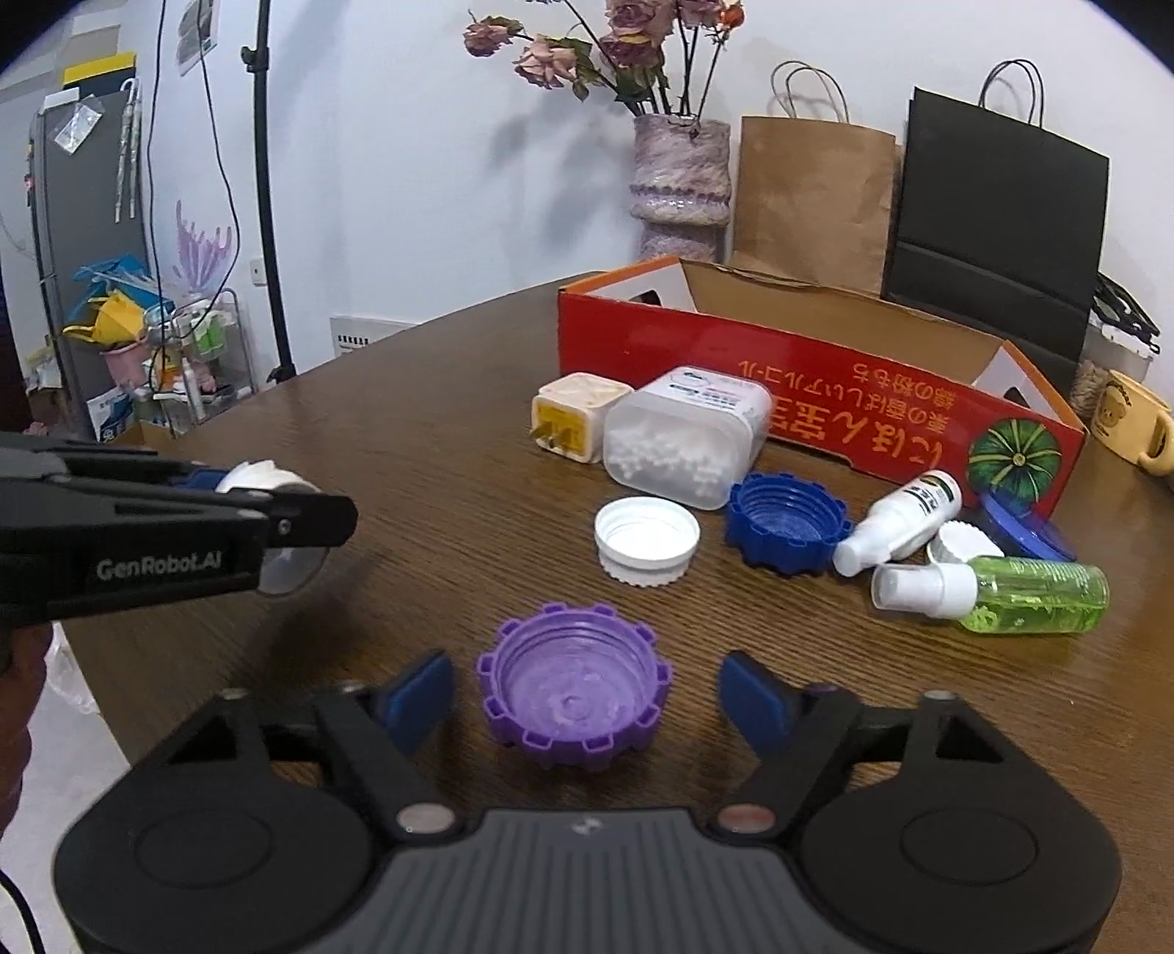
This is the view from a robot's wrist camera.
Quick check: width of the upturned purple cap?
5.2 centimeters, roughly.
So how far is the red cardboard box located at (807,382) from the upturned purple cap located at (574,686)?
Around 21.5 centimeters.
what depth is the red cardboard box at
About 27.6 centimeters from the camera.
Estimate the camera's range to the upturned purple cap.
The upturned purple cap sits about 15.6 centimeters away.
